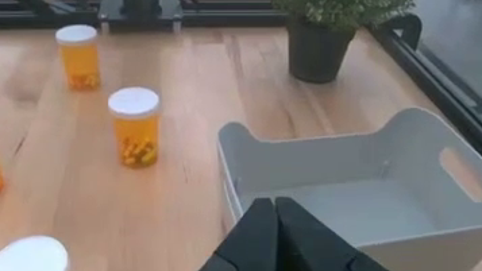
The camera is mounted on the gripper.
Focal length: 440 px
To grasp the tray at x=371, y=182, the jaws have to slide right.
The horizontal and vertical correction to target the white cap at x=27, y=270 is 4.9 inches to the left and 3.7 inches down.
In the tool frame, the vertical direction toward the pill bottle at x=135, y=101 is down.
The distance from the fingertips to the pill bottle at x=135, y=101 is 12.1 inches.
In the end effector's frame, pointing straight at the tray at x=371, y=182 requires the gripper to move down.
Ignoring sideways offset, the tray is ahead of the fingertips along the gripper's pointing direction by 11.3 inches.
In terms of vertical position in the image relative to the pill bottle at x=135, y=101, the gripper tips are further down.
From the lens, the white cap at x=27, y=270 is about 9.9 inches away.
